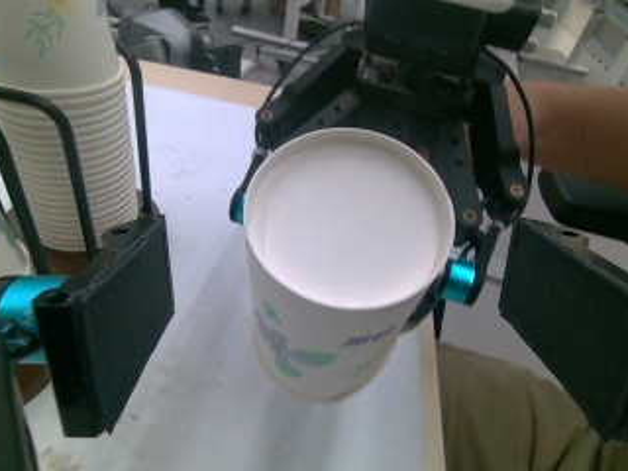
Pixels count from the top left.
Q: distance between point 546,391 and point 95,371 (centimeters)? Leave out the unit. 39.5
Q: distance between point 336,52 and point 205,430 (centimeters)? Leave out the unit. 19.5
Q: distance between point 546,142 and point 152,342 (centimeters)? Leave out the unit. 29.4
